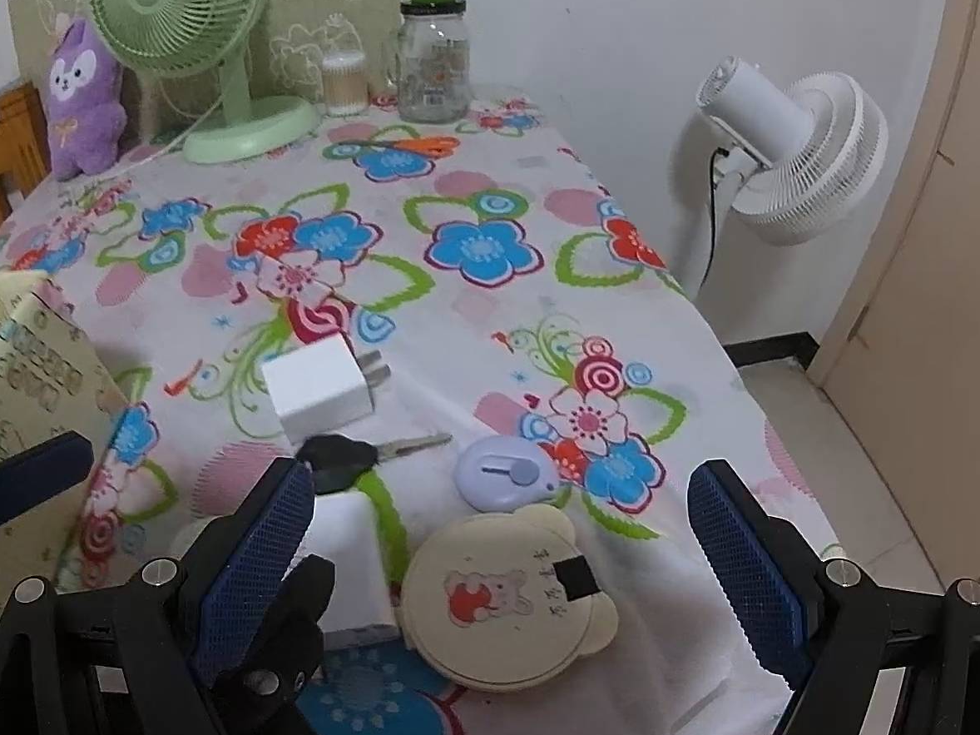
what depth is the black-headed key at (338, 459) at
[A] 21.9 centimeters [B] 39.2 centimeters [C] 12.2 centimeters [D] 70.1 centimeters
[A] 21.9 centimeters
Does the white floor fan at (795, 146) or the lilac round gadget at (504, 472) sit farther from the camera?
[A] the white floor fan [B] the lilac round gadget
[A] the white floor fan
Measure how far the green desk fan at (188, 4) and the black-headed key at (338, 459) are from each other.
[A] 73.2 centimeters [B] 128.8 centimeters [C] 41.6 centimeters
[C] 41.6 centimeters
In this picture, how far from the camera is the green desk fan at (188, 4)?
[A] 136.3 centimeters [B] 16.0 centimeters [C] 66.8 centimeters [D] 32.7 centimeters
[D] 32.7 centimeters
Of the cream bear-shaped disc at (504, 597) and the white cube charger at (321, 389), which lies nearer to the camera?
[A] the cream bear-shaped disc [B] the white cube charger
[A] the cream bear-shaped disc
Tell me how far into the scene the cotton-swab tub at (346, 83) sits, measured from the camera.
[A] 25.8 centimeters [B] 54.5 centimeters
[B] 54.5 centimeters
